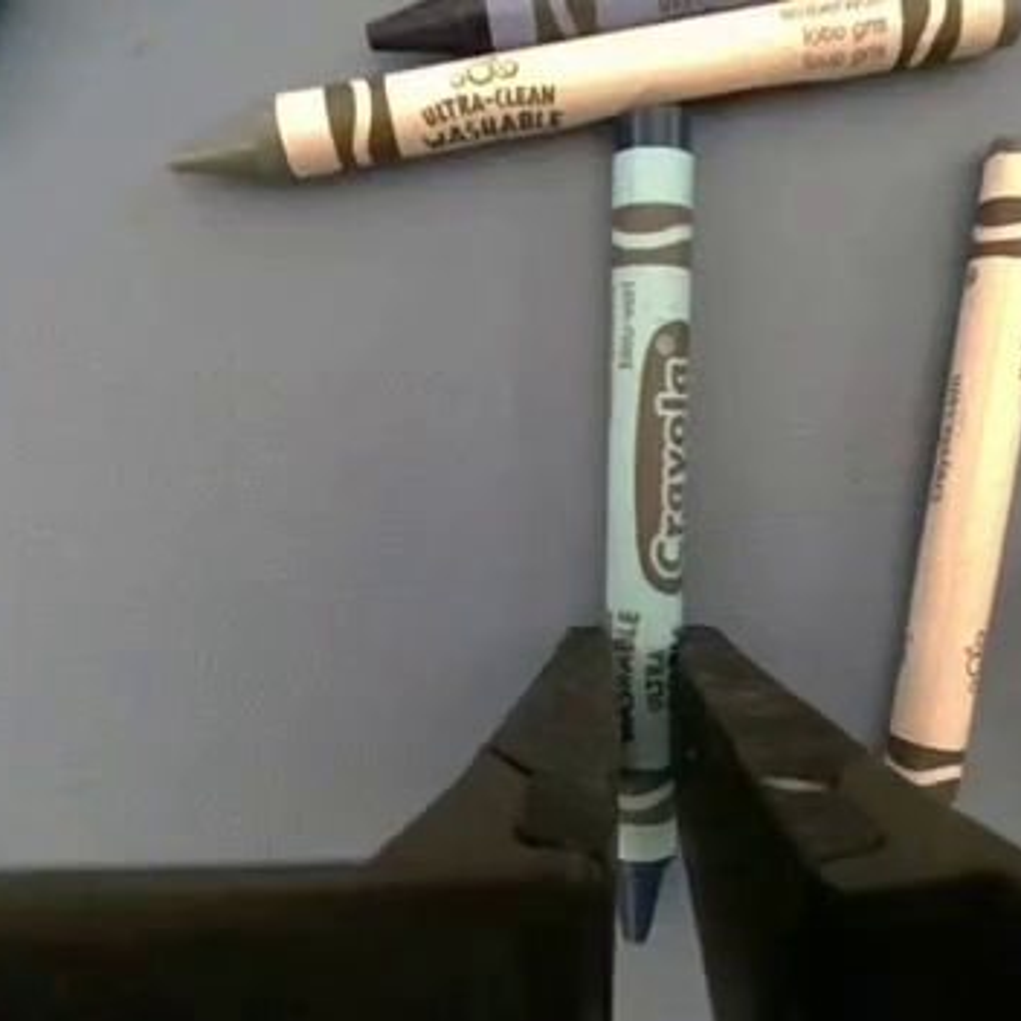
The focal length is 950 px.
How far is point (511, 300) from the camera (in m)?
0.102
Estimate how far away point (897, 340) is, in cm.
10.4
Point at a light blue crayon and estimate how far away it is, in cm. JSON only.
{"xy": [648, 436], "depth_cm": 10.0}
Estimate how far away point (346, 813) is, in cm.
10.6
